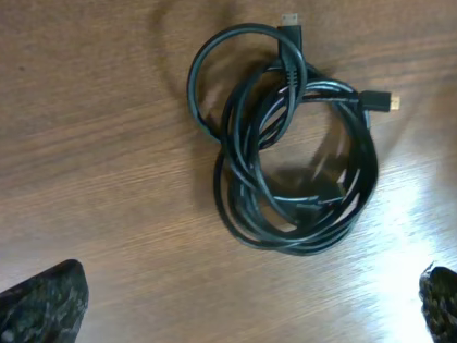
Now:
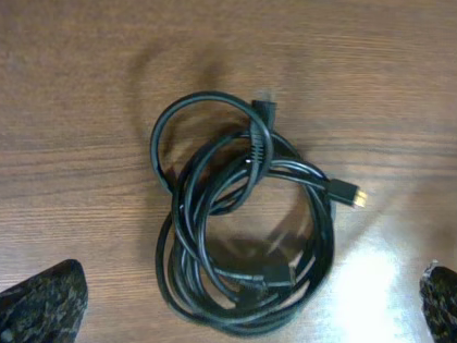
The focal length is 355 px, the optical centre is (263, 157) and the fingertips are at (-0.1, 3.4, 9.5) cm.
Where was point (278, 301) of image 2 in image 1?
[334, 216]
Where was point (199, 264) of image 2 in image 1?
[258, 195]
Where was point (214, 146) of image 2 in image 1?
[248, 83]
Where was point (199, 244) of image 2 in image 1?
[257, 175]
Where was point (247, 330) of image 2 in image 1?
[312, 247]
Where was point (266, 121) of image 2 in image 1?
[296, 43]
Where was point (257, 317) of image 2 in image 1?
[318, 234]
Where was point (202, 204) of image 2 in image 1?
[250, 138]
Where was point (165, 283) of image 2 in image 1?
[230, 221]
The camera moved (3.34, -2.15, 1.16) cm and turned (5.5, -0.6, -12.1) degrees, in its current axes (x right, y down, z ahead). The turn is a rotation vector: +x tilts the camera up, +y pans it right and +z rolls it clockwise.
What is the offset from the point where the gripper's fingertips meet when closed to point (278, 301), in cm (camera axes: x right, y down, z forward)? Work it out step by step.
Match in image 1: (334, 216)
Lens distortion: small
Corrected for the turn = (334, 216) rotated by (-5.5, 0.6, 12.1) degrees = (322, 266)
Parallax in x = 322 - 278 = 44 px
Pixels from centre = 322 - 263 = 59 px
Depth = (focal length × move right - pixels from centre × move ahead) / parallax = (355 × 3.34 - 59 × 1.16) / 44 = (1185.7 - 68.44) / 44 = 1117.26 / 44 = 25.4 cm
Right of the camera = (x - centre x) × depth / focal length = (278 - 263) × 25.4 / 355 = 1.1 cm
Down from the camera = (y - centre y) × depth / focal length = (301 - 157) × 25.4 / 355 = 10.3 cm
Offset = (right, down, depth) - fingertips = (1.1, 10.3, 25.4) - (-0.1, 3.4, 9.5) = (1.2, 6.9, 15.9) cm
Between the fingers? no
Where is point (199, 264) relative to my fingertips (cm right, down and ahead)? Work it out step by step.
Match in image 1: (258, 195)
Lens distortion: small
Corrected for the turn = (258, 195) rotated by (-5.5, 0.6, 12.1) degrees = (250, 228)
Parallax in x = 250 - 199 = 51 px
Pixels from centre = 250 - 263 = -13 px
Depth = (focal length × move right - pixels from centre × move ahead) / parallax = (355 × 3.34 - (-13) × 1.16) / 51 = (1185.7 - (-15.08)) / 51 = 1200.78 / 51 = 23.5 cm
Right of the camera = (x - centre x) × depth / focal length = (199 - 263) × 23.5 / 355 = -4.2 cm
Down from the camera = (y - centre y) × depth / focal length = (264 - 157) × 23.5 / 355 = 7.1 cm
Offset = (right, down, depth) - fingertips = (-4.2, 7.1, 23.5) - (-0.1, 3.4, 9.5) = (-4.1, 3.7, 14.0) cm
Between the fingers? no
